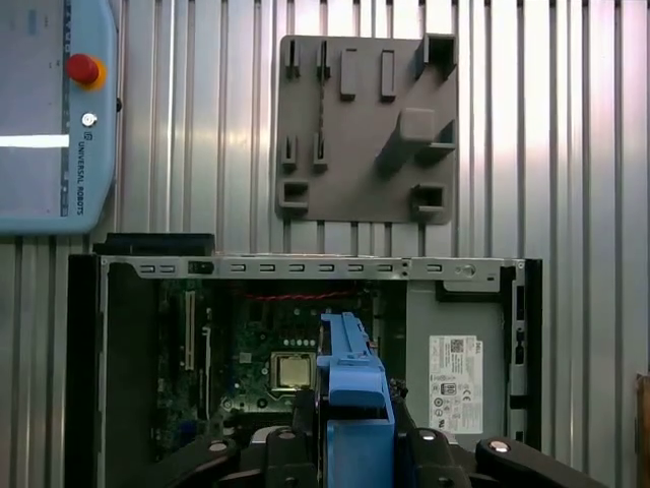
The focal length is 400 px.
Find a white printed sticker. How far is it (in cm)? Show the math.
Position in the image: (454, 355)
Opposite edges: (456, 336), (456, 433)
Size in pixels = 433 − 336 = 97 px
Physical size ≈ 7.7 cm
Distance from the camera = focal length × physical size ÷ size in pixels = 400 × 7.7 ÷ 97 = 31.8 cm
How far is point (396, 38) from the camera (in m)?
0.471
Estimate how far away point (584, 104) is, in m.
0.480
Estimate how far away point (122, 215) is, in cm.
46.7
